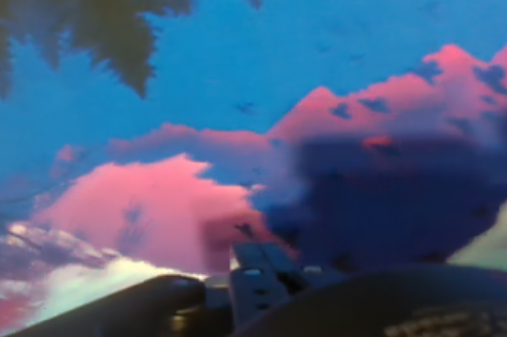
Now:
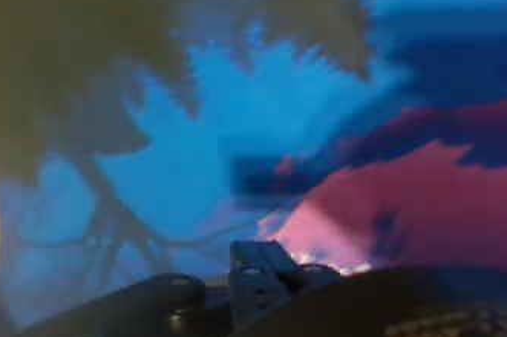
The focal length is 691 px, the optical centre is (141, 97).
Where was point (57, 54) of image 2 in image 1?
out of view
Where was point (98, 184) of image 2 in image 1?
out of view
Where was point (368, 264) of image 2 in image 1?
[116, 249]
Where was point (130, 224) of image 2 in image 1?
out of view
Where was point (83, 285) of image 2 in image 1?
out of view
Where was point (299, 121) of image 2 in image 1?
[84, 118]
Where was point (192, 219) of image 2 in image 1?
out of view
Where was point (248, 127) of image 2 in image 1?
[43, 115]
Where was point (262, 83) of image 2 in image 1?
[62, 80]
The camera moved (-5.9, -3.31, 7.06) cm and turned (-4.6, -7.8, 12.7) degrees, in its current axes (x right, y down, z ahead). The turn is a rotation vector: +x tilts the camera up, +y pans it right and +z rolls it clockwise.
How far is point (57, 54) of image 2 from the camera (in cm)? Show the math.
Same point in image 1: out of view, so can't triangulate
Estimated depth ≈ 38.4 cm
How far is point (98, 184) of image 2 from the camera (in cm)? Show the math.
Same point in image 1: out of view, so can't triangulate
Estimated depth ≈ 39.4 cm
